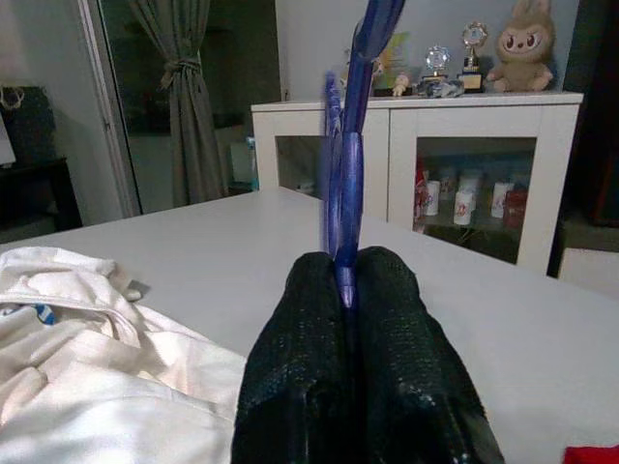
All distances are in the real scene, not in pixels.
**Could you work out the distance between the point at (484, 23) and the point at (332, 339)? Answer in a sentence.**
distance from the point at (484, 23) to the point at (332, 339) is roughly 132.7 centimetres

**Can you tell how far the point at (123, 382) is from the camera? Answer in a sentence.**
Along the camera's viewing axis, the point at (123, 382) is 23.4 centimetres out.

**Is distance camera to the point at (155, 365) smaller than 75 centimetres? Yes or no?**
Yes

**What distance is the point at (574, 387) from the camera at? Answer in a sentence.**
The point at (574, 387) appears at a camera distance of 30.7 centimetres.

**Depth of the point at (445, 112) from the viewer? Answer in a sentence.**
From where the picture was taken, the point at (445, 112) is about 90.6 centimetres away.

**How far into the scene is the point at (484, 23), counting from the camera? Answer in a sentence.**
Relative to the camera, the point at (484, 23) sits at a depth of 113.3 centimetres.

